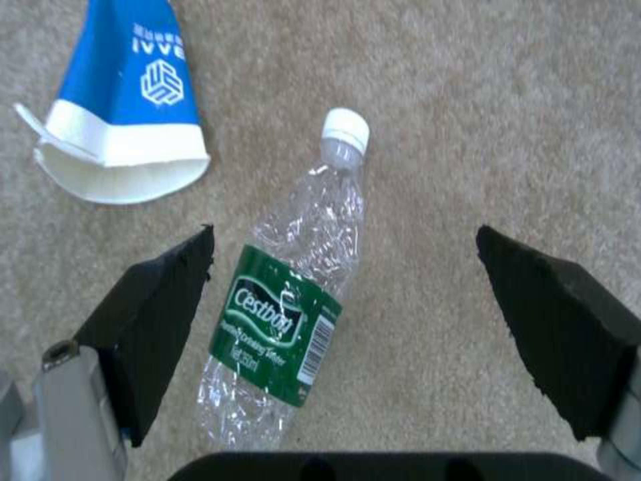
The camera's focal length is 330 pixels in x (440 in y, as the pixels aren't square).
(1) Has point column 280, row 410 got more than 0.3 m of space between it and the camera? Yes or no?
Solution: no
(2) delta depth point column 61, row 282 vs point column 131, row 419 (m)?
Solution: approx. 0.176 m
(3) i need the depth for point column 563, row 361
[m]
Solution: approx. 0.085 m
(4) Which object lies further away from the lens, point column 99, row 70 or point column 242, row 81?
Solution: point column 242, row 81
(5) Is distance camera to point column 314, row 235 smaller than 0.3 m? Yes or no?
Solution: yes
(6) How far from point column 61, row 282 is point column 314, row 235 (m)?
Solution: approx. 0.199 m
